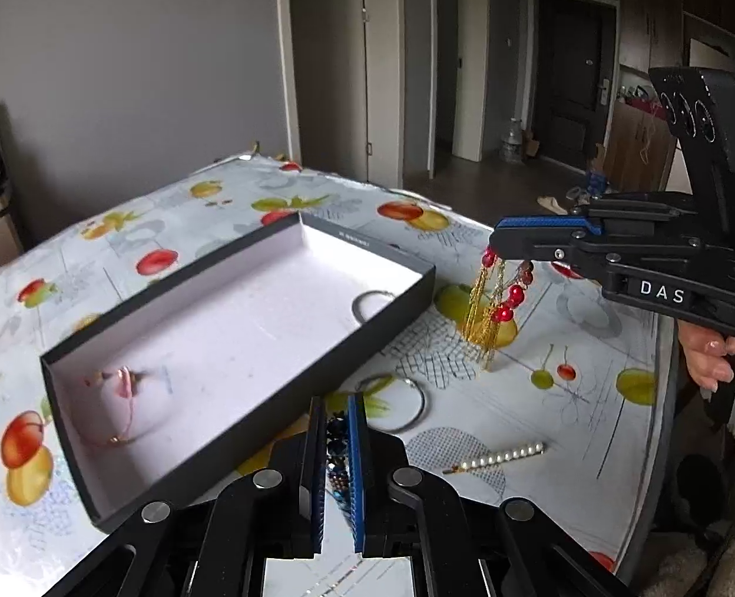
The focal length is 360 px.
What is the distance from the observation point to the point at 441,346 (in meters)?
0.275

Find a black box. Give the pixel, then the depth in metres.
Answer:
(245, 438), 0.183 metres

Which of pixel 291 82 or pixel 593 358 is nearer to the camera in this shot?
pixel 593 358

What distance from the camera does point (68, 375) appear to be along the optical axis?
0.713 feet

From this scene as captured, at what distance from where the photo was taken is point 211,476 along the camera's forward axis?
6.77 inches

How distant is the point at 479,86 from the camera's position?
2.740 meters

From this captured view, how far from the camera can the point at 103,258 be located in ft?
1.275

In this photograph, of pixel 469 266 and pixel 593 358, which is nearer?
pixel 593 358

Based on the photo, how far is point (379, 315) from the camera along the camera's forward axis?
24.4 cm

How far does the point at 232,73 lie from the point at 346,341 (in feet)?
5.088

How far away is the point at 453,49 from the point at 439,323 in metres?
3.336

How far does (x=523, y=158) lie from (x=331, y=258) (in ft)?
11.819

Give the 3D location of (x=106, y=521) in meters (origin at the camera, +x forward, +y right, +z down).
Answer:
(0.118, -0.126, 0.108)

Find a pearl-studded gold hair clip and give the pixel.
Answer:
[500, 457]

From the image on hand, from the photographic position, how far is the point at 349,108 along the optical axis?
2274 millimetres

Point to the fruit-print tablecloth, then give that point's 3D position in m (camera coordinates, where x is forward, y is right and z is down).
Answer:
[592, 365], at (0.256, 0.188, 0.052)

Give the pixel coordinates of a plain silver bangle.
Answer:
(397, 404)

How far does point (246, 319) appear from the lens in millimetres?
292

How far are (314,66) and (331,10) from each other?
0.439 m

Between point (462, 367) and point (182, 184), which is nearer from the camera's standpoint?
point (462, 367)

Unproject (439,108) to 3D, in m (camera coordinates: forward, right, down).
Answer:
(2.878, 0.663, -1.690)
